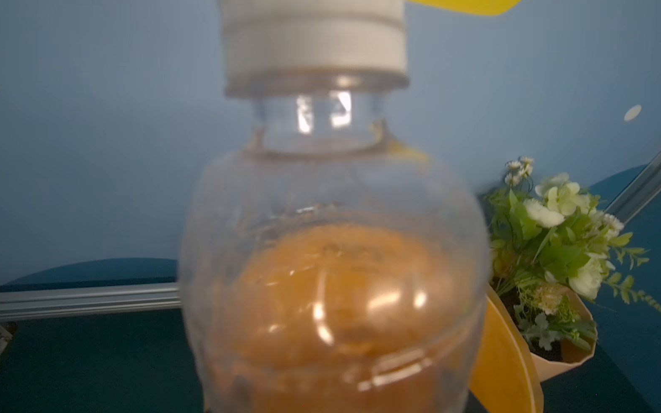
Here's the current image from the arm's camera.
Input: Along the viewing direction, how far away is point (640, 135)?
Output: 47.4 cm
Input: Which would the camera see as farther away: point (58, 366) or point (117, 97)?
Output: point (58, 366)
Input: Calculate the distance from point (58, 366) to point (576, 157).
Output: 89.9 cm
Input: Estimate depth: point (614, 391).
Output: 53.7 cm
